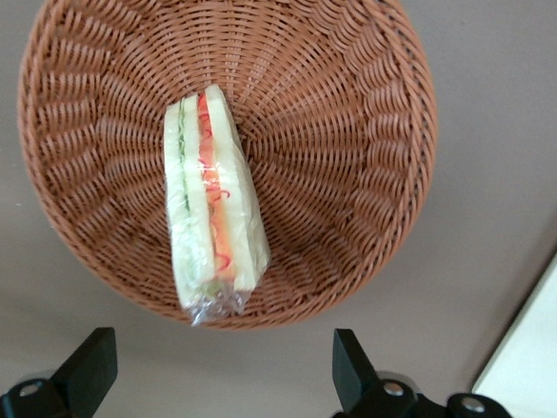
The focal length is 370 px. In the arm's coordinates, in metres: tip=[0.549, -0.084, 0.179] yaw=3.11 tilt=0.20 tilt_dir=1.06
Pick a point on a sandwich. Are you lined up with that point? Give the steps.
Sandwich: at (209, 211)
Going straight down, the gripper lands at: (242, 272)
Error right in the image ≈ -0.023 m
Error up in the image ≈ 0.029 m
Image right, in the arm's axes = (cos(yaw), sin(yaw)) = (cos(3.11), sin(3.11)) = (-1.000, 0.032)
Image up, in the arm's axes = (-sin(yaw), cos(yaw)) = (-0.032, -1.000)
Move = error right × image right + error up × image up = -0.023 × (-1.000, 0.032) + 0.029 × (-0.032, -1.000) = (0.022, -0.030) m
New position = tip + move = (0.549, -0.084) + (0.022, -0.030) = (0.571, -0.114) m
Distance to move = √(0.022² + (-0.030)²) = 0.037 m
Lined up (within 0.02 m)? 0.037 ≥ 0.02, so no
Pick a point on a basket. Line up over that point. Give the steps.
Basket: at (348, 125)
Going straight down, the gripper lands at: (242, 272)
Error right in the image ≈ 0.070 m
Error up in the image ≈ 0.072 m
Image right, in the arm's axes = (cos(yaw), sin(yaw)) = (cos(3.11), sin(3.11)) = (-1.000, 0.032)
Image up, in the arm's axes = (-sin(yaw), cos(yaw)) = (-0.032, -1.000)
Move = error right × image right + error up × image up = 0.070 × (-1.000, 0.032) + 0.072 × (-0.032, -1.000) = (-0.072, -0.070) m
New position = tip + move = (0.549, -0.084) + (-0.072, -0.070) = (0.477, -0.154) m
Distance to move = √((-0.072)² + (-0.070)²) = 0.100 m
Lined up before moving (within 0.02 m)? 0.100 ≥ 0.02, so no
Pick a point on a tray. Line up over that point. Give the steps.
Tray: at (530, 363)
Going straight down, the gripper lands at: (242, 272)
Error right in the image ≈ 0.266 m
Error up in the image ≈ -0.156 m
Image right, in the arm's axes = (cos(yaw), sin(yaw)) = (cos(3.11), sin(3.11)) = (-1.000, 0.032)
Image up, in the arm's axes = (-sin(yaw), cos(yaw)) = (-0.032, -1.000)
Move = error right × image right + error up × image up = 0.266 × (-1.000, 0.032) + (-0.156) × (-0.032, -1.000) = (-0.261, 0.165) m
New position = tip + move = (0.549, -0.084) + (-0.261, 0.165) = (0.288, 0.081) m
Distance to move = √((-0.261)² + 0.165²) = 0.309 m
Lined up before moving (within 0.02 m)? 0.309 ≥ 0.02, so no
